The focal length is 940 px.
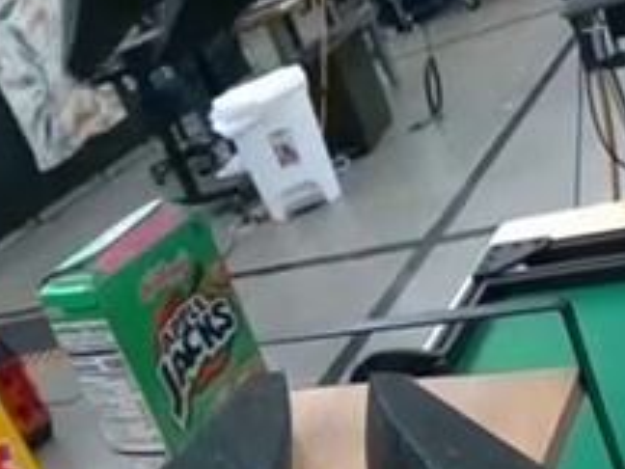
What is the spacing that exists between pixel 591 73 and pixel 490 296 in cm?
59.3

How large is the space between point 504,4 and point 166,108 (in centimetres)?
255.2

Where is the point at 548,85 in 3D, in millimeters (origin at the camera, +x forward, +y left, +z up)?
(4545, -1106, 705)

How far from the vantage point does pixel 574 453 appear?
23.77 inches

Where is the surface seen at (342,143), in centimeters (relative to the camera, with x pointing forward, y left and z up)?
(472.8, -14.2, 45.5)

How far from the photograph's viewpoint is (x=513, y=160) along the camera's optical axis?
3.789m

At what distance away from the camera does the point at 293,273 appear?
3.548 meters

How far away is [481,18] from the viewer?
6180 mm

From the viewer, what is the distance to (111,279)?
376 millimetres

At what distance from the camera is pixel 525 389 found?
1.353 feet

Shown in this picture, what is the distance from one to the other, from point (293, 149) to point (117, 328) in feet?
12.513

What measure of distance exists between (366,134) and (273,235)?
945mm

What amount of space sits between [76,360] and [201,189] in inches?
179.17

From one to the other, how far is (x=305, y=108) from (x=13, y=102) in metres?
2.209

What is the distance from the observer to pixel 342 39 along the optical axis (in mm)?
4938

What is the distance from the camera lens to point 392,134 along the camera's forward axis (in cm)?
484.9

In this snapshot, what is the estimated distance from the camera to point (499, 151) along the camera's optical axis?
3924mm

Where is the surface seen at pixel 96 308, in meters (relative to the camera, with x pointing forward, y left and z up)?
(0.369, 0.087, -0.029)
